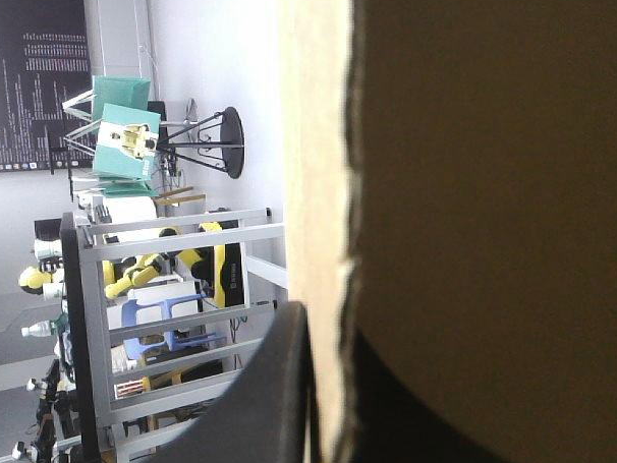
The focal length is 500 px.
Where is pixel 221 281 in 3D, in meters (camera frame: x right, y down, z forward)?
(-0.613, 0.350, 3.573)

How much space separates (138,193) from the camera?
11.581ft

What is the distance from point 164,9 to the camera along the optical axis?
4858 mm

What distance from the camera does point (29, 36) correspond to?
17.051 feet

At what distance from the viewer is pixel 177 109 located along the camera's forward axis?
489.0 centimetres

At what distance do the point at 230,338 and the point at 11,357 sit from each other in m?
2.514

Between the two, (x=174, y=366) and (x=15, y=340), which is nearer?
(x=174, y=366)

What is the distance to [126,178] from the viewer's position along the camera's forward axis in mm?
3406

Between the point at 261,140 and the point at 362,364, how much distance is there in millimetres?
3221

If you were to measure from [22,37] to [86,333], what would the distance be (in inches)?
187.46

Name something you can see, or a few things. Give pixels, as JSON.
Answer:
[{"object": "board", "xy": [496, 188]}]

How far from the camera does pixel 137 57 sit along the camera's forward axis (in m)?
5.572

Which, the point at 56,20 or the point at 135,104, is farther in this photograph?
the point at 56,20

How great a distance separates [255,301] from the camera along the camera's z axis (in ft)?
11.637

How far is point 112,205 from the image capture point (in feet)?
12.279

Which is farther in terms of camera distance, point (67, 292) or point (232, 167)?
point (232, 167)

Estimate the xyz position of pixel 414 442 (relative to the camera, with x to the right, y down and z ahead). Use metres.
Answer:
(0.013, 0.026, 0.066)

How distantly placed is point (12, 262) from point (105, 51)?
2436 millimetres
